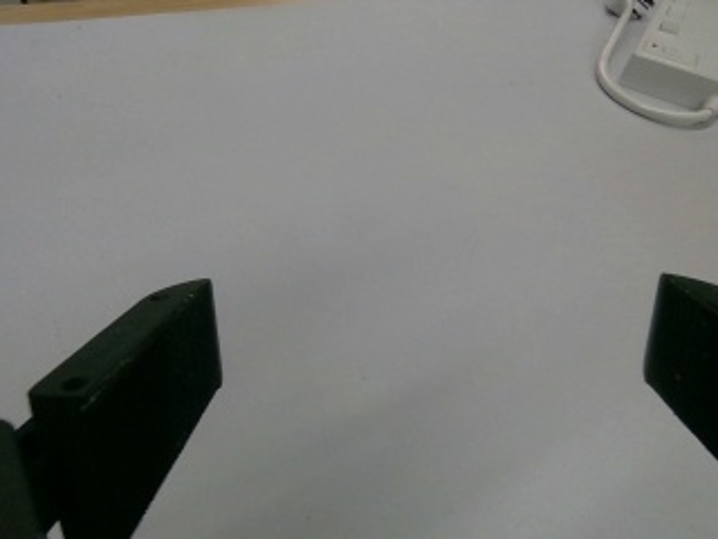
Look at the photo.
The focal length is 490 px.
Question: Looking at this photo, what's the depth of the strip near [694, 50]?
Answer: About 34.5 cm

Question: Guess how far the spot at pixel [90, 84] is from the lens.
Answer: About 29.1 cm

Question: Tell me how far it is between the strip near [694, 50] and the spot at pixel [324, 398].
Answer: About 37.4 cm

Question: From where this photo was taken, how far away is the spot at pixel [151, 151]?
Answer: About 25.4 cm

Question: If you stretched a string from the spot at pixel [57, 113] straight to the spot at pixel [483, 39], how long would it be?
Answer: About 30.4 cm

